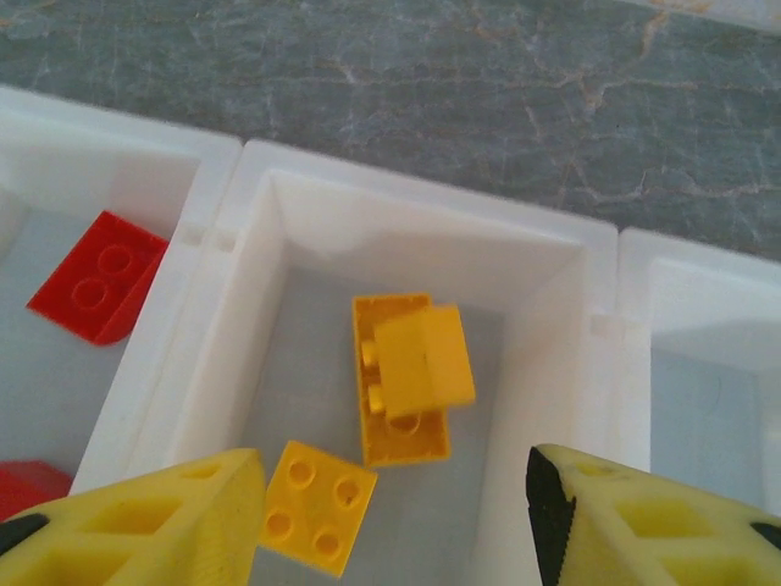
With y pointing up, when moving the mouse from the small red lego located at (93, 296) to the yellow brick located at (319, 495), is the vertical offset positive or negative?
Negative.

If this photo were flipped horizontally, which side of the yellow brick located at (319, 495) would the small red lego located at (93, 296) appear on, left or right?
Right.

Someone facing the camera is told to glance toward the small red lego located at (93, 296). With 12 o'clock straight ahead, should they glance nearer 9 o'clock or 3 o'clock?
3 o'clock.

